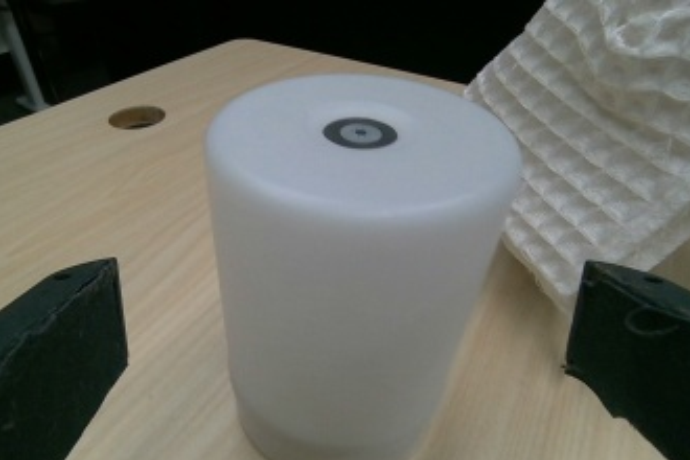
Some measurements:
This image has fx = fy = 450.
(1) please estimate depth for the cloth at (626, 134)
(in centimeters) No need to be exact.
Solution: 17 centimeters, roughly.
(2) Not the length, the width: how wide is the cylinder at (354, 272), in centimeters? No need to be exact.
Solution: 8 centimeters wide.
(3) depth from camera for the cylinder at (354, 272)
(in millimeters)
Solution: 103 millimeters from the camera.
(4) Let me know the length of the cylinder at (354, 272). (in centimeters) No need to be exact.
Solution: Around 14 centimeters, longest side.
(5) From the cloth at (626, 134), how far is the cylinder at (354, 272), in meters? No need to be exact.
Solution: Somewhere around 0.14 meters.
